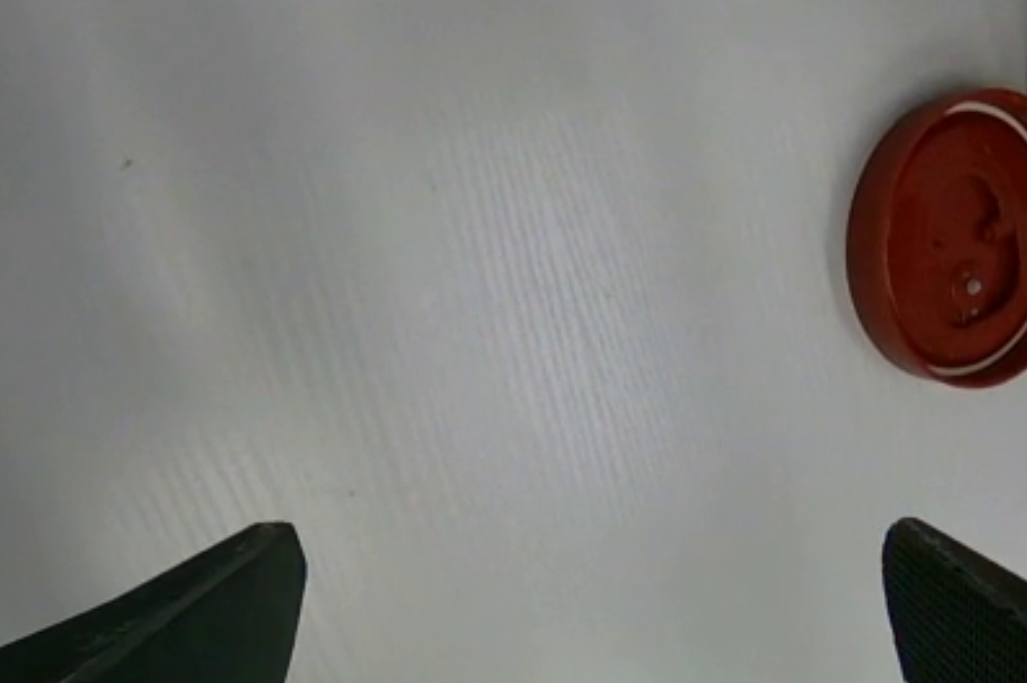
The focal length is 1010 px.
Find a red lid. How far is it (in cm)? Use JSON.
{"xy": [968, 228], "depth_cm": 40.7}
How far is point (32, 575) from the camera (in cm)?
27.7
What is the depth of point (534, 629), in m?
0.353
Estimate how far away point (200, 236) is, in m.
0.282
